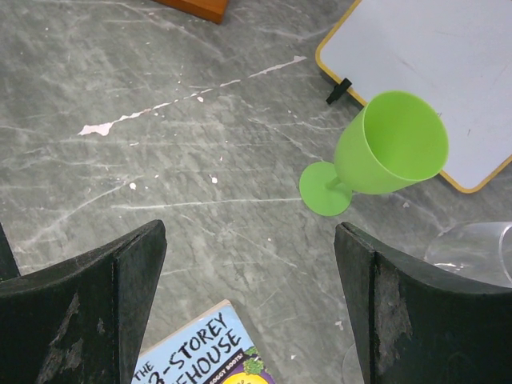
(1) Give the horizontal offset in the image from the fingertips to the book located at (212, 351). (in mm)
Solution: Left by 47 mm
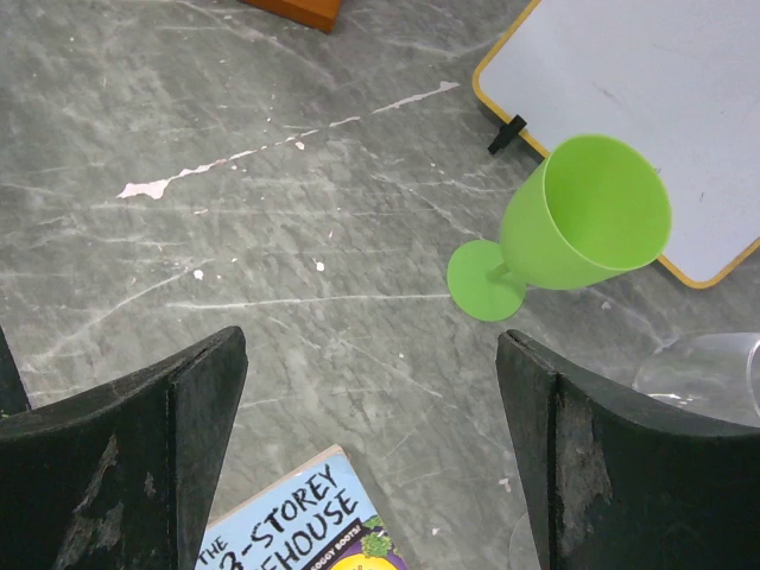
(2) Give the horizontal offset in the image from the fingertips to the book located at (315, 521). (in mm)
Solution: Left by 47 mm
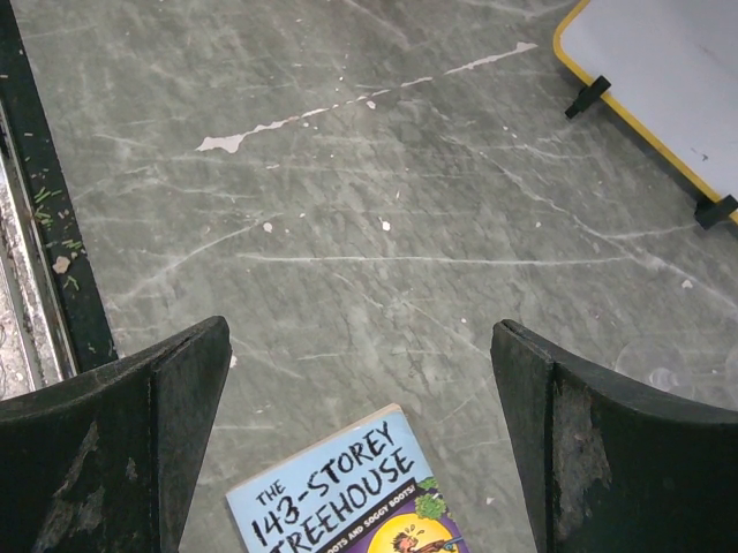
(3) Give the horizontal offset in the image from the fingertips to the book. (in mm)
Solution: Left by 9 mm
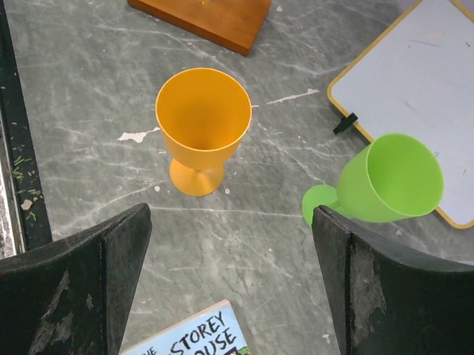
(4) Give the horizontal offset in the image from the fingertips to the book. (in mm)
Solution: Left by 32 mm
